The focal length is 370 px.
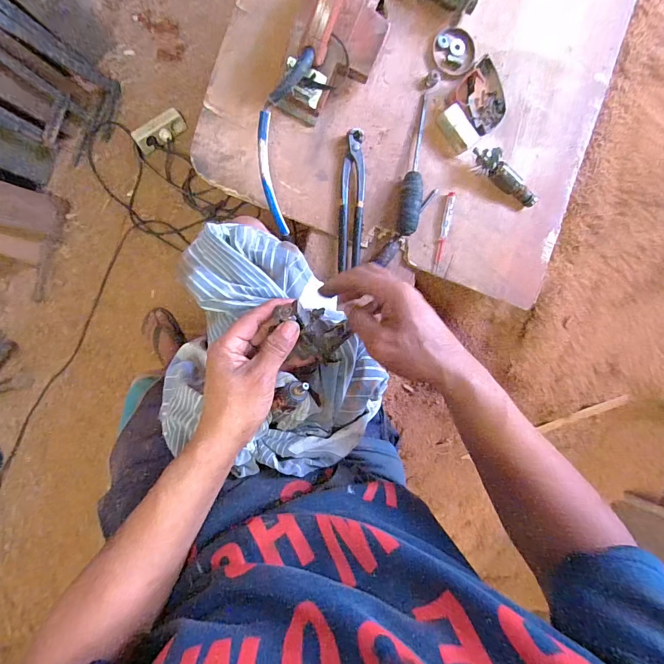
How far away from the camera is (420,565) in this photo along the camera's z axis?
26.4 cm

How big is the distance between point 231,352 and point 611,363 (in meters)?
0.851

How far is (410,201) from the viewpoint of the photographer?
58.1cm

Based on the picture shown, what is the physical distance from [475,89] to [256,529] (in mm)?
707

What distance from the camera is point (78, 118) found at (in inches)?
44.34

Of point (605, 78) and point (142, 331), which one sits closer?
point (605, 78)

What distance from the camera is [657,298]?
816 mm

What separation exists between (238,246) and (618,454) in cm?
102.3

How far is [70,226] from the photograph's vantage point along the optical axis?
1167 millimetres

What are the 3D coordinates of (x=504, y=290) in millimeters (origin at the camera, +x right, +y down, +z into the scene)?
(309, -74, 665)

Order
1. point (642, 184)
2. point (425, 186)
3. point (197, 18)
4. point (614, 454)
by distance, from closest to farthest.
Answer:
point (425, 186) < point (642, 184) < point (614, 454) < point (197, 18)

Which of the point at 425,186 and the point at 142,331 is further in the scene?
the point at 142,331

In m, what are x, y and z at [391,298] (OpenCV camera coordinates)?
(0.055, -0.031, 0.342)

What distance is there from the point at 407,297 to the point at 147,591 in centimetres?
33.3

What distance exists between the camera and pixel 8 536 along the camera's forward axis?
1.211 metres

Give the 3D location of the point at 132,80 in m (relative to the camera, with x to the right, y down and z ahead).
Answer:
(-0.646, -0.814, 1.205)

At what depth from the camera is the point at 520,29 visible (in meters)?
0.653

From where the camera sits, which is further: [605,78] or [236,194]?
[605,78]

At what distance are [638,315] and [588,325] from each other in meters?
0.133

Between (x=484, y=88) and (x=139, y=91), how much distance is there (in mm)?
1137

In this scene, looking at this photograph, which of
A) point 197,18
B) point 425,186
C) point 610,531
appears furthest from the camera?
point 197,18

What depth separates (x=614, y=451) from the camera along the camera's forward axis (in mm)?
914

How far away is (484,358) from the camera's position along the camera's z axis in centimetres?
80.7
